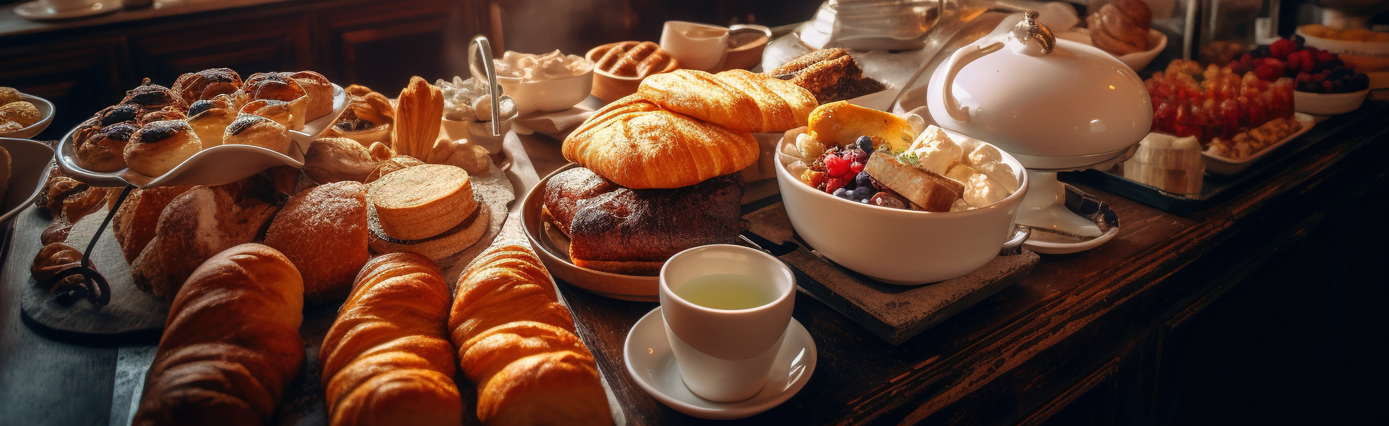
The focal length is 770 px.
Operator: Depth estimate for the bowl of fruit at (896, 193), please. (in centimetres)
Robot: 58.9 centimetres, roughly.
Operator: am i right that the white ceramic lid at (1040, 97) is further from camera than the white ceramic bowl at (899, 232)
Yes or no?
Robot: yes
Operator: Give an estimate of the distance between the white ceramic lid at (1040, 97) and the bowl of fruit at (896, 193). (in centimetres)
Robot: It comes to 21.7 centimetres.
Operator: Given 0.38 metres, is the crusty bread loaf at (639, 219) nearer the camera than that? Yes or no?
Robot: no
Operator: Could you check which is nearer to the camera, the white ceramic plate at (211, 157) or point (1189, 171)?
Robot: It's the white ceramic plate at (211, 157).
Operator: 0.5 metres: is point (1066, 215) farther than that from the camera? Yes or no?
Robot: yes
